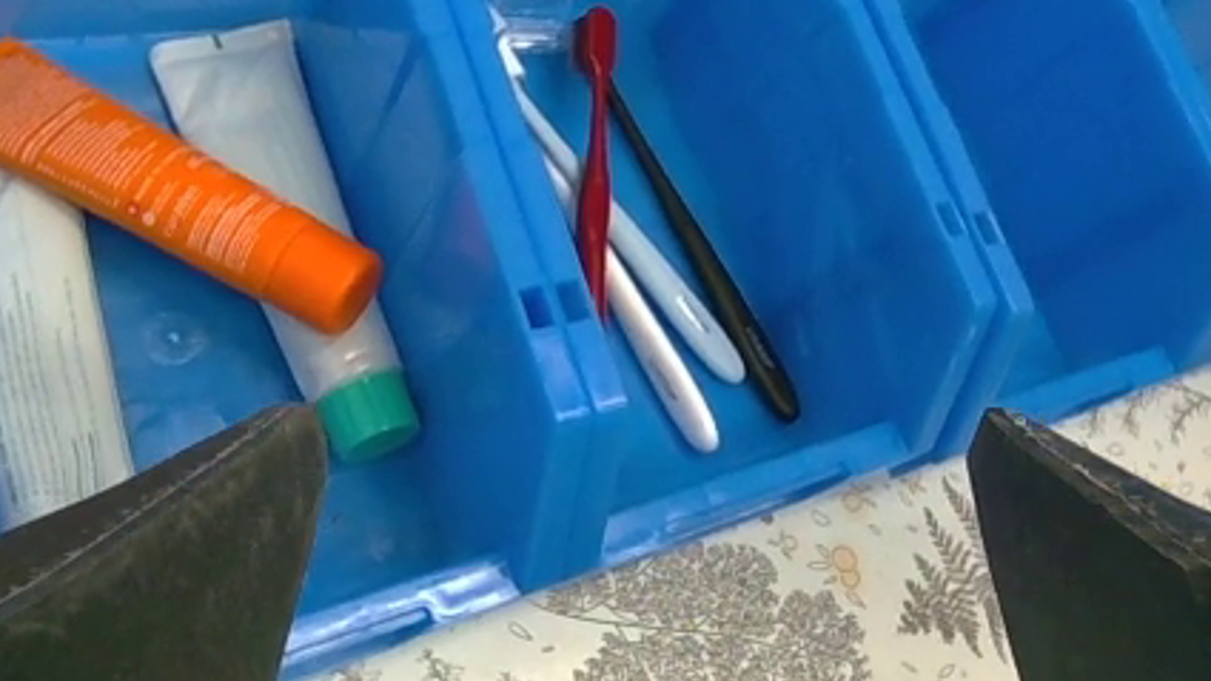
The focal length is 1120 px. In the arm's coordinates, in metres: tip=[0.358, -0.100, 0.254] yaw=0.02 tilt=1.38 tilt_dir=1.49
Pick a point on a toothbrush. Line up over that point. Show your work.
Toothbrush: pixel (648, 346)
Going straight down, the gripper lands at: (341, 649)
Offset right in the image ≈ 0.103 m
Offset up in the image ≈ 0.123 m
Image right, in the arm's axes = (cos(yaw), sin(yaw)) = (cos(0.02), sin(0.02)) = (1.000, 0.020)
Image up, in the arm's axes = (-sin(yaw), cos(yaw)) = (-0.020, 1.000)
Move = offset right × image right + offset up × image up = 0.103 × (1.000, 0.020) + 0.123 × (-0.020, 1.000) = (0.101, 0.125) m
New position = tip + move = (0.358, -0.100) + (0.101, 0.125) = (0.459, 0.025) m
Distance to move = √(0.101² + 0.125²) = 0.161 m
Lined up already (within 0.02 m)? 0.161 ≥ 0.02, so no
